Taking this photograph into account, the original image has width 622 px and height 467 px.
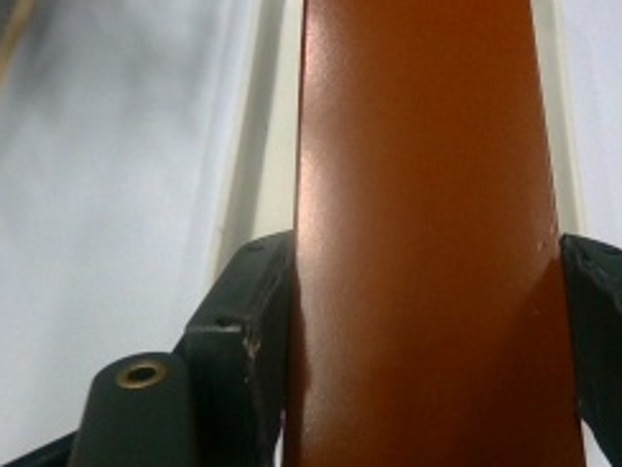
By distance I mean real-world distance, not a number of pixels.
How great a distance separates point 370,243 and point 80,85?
312 millimetres

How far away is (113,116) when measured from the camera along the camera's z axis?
1.125 ft

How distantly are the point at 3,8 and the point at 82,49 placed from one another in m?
0.906

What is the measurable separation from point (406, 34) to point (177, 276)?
0.235 meters

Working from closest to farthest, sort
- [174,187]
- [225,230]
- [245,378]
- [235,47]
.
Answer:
1. [245,378]
2. [225,230]
3. [174,187]
4. [235,47]

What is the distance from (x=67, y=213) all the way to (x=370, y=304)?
0.894ft

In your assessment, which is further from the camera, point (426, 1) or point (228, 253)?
point (228, 253)

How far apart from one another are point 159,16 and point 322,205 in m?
0.330

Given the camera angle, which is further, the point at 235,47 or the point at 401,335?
the point at 235,47

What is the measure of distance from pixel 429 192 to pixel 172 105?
29.0 cm

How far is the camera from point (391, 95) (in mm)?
95

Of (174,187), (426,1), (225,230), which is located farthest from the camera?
(174,187)

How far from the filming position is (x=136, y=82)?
354mm

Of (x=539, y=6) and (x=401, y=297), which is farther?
(x=539, y=6)

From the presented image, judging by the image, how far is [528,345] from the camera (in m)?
0.080

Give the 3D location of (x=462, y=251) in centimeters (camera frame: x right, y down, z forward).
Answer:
(2.4, 0.3, 8.5)

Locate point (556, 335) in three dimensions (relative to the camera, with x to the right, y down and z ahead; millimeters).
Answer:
(37, 15, 80)

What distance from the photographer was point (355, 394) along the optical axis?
0.262 feet

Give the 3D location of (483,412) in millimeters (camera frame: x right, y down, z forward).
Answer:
(25, 26, 77)

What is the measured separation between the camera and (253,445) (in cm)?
7.2

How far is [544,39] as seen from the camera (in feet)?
1.246

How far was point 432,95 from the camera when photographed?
94 millimetres

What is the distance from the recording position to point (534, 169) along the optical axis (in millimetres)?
89
